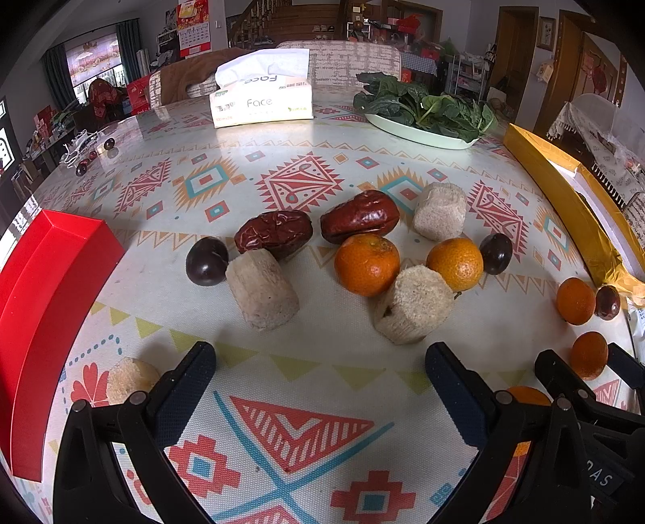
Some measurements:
further back: the spot at pixel column 121, row 327 or the spot at pixel column 203, row 226	the spot at pixel column 203, row 226
closer one (the spot at pixel column 441, row 390, the spot at pixel column 308, row 190)	the spot at pixel column 441, row 390
camera distance the spot at pixel column 492, row 126 minus the spot at pixel column 161, row 404	0.174 m
depth of the spot at pixel column 252, row 99	0.253 m
line length the spot at pixel column 121, row 327 to the spot at pixel column 308, row 190	0.170 m
the spot at pixel column 203, row 226–the spot at pixel column 492, row 126 distance	0.368 m
Euclidean the spot at pixel column 161, row 404–the spot at pixel column 441, row 390	0.107 m
